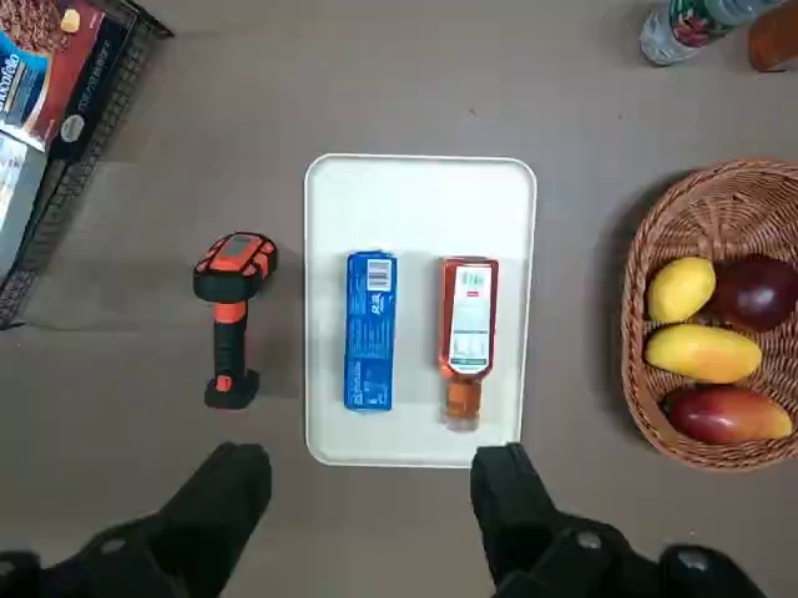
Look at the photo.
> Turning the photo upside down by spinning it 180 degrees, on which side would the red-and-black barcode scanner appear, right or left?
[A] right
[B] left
[A]
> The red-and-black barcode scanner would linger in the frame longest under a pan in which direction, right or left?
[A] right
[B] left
[B]
